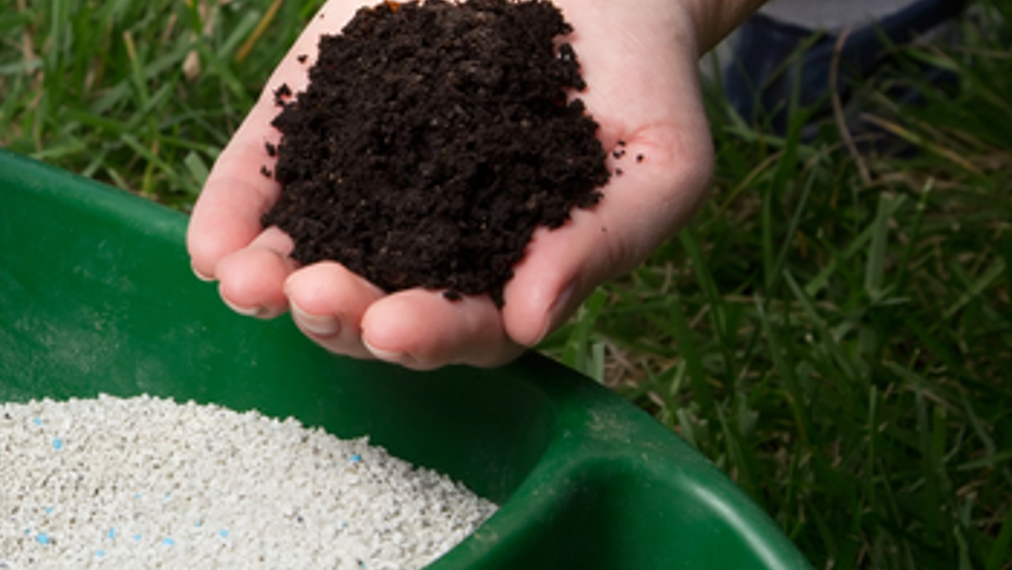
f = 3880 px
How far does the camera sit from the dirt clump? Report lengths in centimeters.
78.5 cm

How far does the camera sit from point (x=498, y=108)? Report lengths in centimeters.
78.4 cm

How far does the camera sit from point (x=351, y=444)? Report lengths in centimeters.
84.2 cm

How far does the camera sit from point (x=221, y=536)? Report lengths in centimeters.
82.0 cm

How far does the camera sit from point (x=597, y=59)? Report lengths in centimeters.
79.7 cm

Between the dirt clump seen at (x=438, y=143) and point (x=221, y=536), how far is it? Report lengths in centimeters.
10.0 cm

